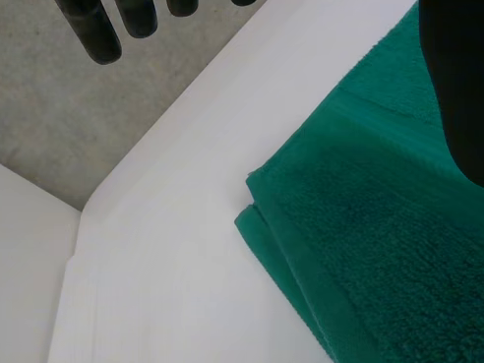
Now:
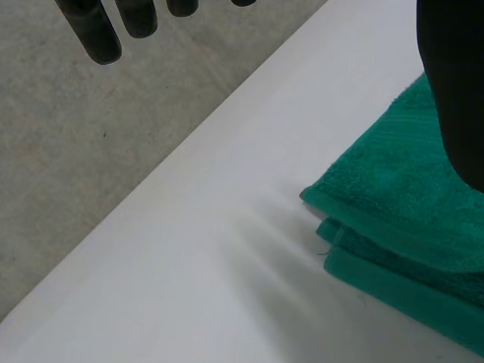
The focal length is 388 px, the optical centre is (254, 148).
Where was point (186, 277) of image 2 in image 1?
[283, 122]
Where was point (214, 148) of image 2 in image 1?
[291, 13]
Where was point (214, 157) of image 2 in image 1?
[293, 21]
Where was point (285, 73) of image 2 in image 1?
out of view
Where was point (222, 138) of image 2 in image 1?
[299, 4]
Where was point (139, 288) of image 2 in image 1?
[230, 142]
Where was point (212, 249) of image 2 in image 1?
[310, 93]
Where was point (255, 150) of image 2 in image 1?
[343, 2]
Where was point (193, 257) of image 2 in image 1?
[287, 105]
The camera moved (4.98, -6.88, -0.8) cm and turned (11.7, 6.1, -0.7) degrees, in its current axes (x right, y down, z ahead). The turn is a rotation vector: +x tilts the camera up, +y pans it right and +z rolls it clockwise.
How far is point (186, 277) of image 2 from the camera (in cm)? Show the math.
Same point in image 1: (283, 122)
Lens distortion: small
Without the rotation = (283, 122) rotated by (-11.7, -6.1, 0.7) degrees = (241, 202)
Parallax in y = 202 - 277 = -75 px
Pixels from centre = 202 - 148 = 54 px
Depth = (focal length * move down - pixels from centre * move ahead) / parallax = (388 * (-6.88) - 54 * (-0.8)) / (-75) = (-2669.44 - (-43.2)) / (-75) = -2626.24 / (-75) = 35.0 cm
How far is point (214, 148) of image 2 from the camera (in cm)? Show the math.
Same point in image 1: (291, 13)
Lens distortion: small
Without the rotation = (291, 13) rotated by (-11.7, -6.1, 0.7) degrees = (250, 98)
Parallax in y = 98 - 148 = -50 px
Pixels from centre = 98 - 148 = -50 px
Depth = (focal length * move down - pixels from centre * move ahead) / parallax = (388 * (-6.88) - (-50) * (-0.8)) / (-50) = (-2669.44 - 40) / (-50) = -2709.44 / (-50) = 54.2 cm
